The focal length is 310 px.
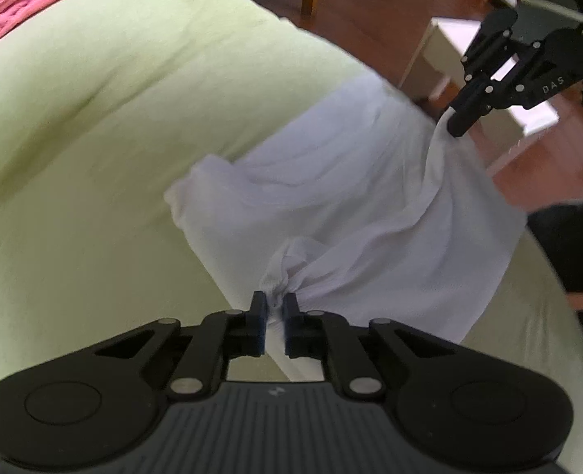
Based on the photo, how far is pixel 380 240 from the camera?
21.1 cm

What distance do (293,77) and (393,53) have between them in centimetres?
100.5

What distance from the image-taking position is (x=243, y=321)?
0.364 feet

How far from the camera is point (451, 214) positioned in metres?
0.24

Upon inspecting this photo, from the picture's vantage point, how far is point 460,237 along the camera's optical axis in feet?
0.77

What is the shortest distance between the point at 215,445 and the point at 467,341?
0.25m

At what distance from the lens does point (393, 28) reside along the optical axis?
1.07 metres

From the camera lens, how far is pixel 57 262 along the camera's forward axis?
207 millimetres

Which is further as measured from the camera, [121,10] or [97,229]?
[121,10]

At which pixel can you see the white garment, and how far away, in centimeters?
(347, 208), 23.2 centimeters

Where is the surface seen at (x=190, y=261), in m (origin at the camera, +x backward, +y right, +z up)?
(-0.221, -0.076, -0.019)

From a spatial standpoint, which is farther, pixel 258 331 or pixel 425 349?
pixel 258 331

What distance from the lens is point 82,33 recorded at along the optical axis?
0.948 ft

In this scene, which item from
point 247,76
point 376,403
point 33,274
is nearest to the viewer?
point 376,403

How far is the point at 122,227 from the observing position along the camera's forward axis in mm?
222

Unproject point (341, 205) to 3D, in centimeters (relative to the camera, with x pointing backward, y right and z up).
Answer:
(-23.2, 3.8, 2.4)

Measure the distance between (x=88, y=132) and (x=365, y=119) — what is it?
0.923 ft

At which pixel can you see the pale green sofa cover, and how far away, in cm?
[77, 147], 23.9 cm

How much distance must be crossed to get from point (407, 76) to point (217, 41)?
62.7 centimetres
